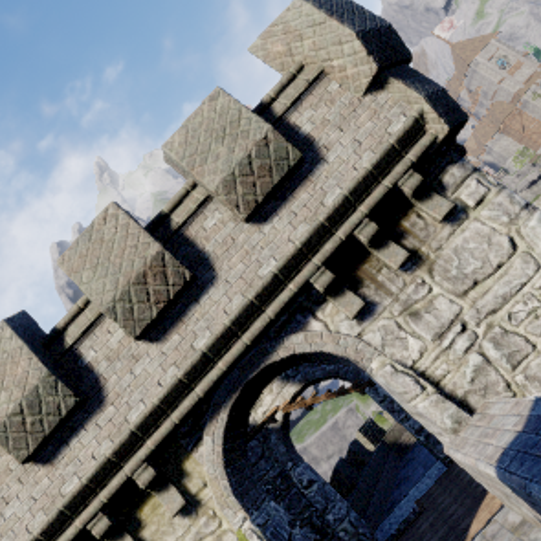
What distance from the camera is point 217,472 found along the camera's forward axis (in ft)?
29.2

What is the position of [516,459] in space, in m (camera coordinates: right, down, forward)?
(2.04, 1.60, 5.34)

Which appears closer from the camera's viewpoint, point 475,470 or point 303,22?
point 475,470

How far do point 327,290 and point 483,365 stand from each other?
7.90 feet

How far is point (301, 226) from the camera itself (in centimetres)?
915

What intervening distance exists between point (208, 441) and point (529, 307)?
5.08 meters

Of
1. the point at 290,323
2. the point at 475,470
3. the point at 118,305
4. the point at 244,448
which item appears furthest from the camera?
the point at 244,448

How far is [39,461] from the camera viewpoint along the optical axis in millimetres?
8842

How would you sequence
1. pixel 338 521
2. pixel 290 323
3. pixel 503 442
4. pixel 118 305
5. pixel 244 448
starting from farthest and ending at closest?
pixel 338 521, pixel 244 448, pixel 290 323, pixel 118 305, pixel 503 442

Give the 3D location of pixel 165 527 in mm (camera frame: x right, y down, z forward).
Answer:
(-1630, 3886, 8882)

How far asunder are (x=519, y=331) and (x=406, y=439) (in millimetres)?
18648

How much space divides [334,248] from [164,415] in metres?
3.63

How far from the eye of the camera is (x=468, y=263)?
9.20 metres

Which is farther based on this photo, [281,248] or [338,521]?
[338,521]

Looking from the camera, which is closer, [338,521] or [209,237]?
[209,237]

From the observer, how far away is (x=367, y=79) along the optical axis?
9.29 m

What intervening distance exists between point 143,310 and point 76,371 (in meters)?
1.56

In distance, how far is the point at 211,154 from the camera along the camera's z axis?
9054 mm

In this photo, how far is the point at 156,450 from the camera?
8.83 meters

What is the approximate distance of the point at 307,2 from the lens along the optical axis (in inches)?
369

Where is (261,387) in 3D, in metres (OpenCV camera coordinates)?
(-0.23, 2.12, 10.80)

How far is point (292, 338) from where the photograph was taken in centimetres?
919

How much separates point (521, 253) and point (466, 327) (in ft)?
4.45
